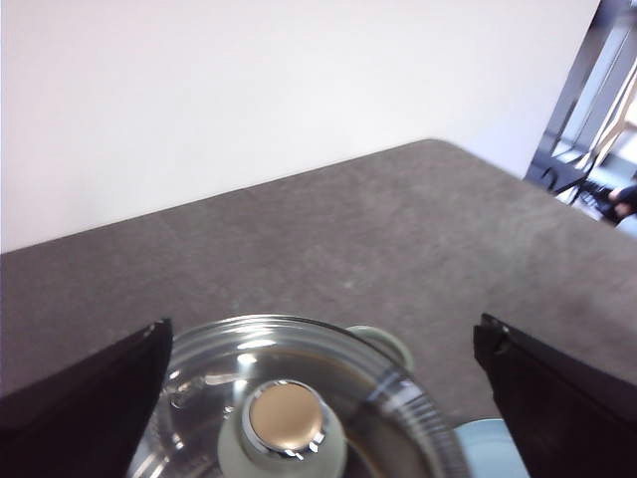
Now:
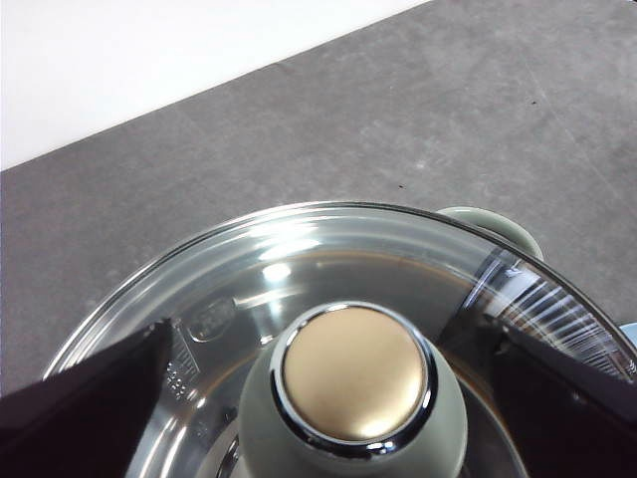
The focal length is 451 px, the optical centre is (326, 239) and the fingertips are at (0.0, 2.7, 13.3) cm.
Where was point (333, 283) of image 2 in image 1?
[279, 370]
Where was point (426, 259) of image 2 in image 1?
[339, 360]
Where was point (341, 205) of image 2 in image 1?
[287, 318]
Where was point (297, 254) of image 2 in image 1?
[256, 349]
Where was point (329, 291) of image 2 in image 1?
[273, 376]
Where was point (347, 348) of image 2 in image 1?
[285, 404]
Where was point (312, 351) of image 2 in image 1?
[266, 404]
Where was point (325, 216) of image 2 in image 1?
[277, 325]
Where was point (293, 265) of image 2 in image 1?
[253, 356]
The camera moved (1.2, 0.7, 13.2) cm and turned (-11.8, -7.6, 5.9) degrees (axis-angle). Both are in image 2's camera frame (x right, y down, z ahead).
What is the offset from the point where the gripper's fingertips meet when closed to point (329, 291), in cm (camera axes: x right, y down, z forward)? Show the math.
Match in image 1: (273, 376)
Lens distortion: small
Without the rotation = (273, 376) rotated by (11.8, 7.6, -5.9) degrees = (343, 280)
Disparity in x = 343 - 329 = 14 px
Pixels from centre = 343 - 326 = 17 px
Depth = (focal length × move right - pixels from centre × move ahead) / disparity = (451 × 1.2 - 17 × 13.2) / 14 = (541.2 - 224.4) / 14 = 316.8 / 14 = 22.6 cm
Right of the camera = (x - centre x) × depth / focal length = (329 - 326) × 22.6 / 451 = 0.2 cm
Down from the camera = (y - centre y) × depth / focal length = (291 - 239) × 22.6 / 451 = 2.6 cm
Offset = (right, down, depth) - fingertips = (0.2, 2.6, 22.6) - (0.0, 2.7, 13.3) = (0.2, -0.1, 9.3) cm
Between the fingers? no
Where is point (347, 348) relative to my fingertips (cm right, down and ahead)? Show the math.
Match in image 1: (285, 404)
Lens distortion: small
Without the rotation = (285, 404) rotated by (11.8, 7.6, -5.9) degrees = (357, 305)
Disparity in y = 305 - 348 = -43 px
Pixels from centre = 305 - 239 = 66 px
Depth = (focal length × move down - pixels from centre × move ahead) / disparity = (451 × 0.7 - 66 × 13.2) / (-43) = (315.7 - 871.2) / (-43) = -555.5 / (-43) = 12.9 cm
Right of the camera = (x - centre x) × depth / focal length = (347 - 326) × 12.9 / 451 = 0.6 cm
Down from the camera = (y - centre y) × depth / focal length = (348 - 239) × 12.9 / 451 = 3.1 cm
Offset = (right, down, depth) - fingertips = (0.6, 3.1, 12.9) - (0.0, 2.7, 13.3) = (0.6, 0.4, -0.4) cm
Between the fingers? yes
